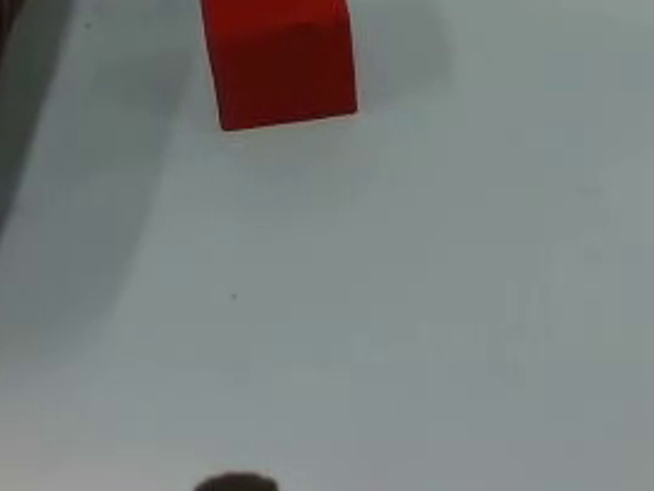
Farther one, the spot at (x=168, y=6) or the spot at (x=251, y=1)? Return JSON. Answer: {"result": "spot at (x=168, y=6)"}
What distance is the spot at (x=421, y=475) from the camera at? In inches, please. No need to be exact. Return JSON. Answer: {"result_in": 17}
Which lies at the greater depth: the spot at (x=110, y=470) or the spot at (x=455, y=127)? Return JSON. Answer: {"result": "spot at (x=455, y=127)"}
